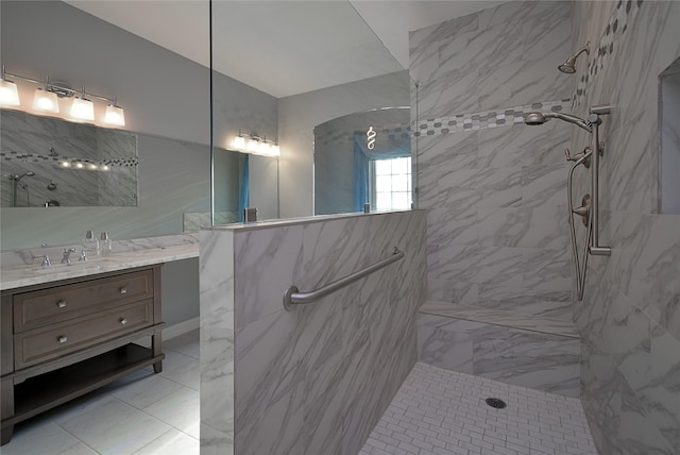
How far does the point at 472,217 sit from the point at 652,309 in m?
1.67

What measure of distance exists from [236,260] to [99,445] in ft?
4.97

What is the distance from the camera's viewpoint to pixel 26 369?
1.62m

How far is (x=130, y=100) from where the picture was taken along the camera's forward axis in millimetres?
2641

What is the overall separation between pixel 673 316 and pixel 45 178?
3.16 meters

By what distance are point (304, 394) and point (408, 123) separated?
213 centimetres

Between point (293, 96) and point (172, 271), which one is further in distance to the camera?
point (172, 271)

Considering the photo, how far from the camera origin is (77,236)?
91.4 inches

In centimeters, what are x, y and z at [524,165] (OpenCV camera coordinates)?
(136, -46, 241)

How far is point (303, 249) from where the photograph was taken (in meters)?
1.14

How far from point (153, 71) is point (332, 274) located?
2.62 meters

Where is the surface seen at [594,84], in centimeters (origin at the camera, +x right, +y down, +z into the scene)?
(129, -72, 166)

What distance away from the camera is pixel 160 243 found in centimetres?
281

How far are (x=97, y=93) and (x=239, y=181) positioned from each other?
2142 millimetres

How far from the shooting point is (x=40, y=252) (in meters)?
2.12

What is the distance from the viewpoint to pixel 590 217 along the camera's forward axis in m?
1.61

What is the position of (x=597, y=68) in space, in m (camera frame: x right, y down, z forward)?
(1.25, -0.77, 1.58)

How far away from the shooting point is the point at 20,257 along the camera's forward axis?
6.66ft

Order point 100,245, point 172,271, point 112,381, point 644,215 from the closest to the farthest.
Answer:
point 644,215
point 112,381
point 100,245
point 172,271

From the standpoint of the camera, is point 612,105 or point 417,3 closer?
point 612,105

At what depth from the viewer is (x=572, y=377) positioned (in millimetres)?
2004

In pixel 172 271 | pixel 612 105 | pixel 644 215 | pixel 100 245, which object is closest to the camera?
pixel 644 215

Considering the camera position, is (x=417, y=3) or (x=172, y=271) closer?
(x=417, y=3)
